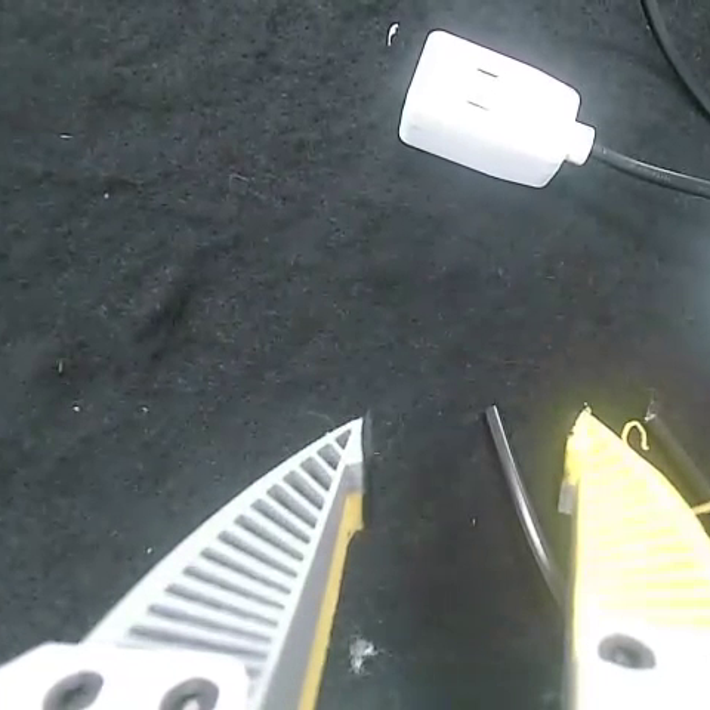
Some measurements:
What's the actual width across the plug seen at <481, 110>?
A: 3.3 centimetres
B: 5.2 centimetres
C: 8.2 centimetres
A

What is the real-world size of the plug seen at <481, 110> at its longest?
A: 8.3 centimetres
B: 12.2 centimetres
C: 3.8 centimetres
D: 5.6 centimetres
D

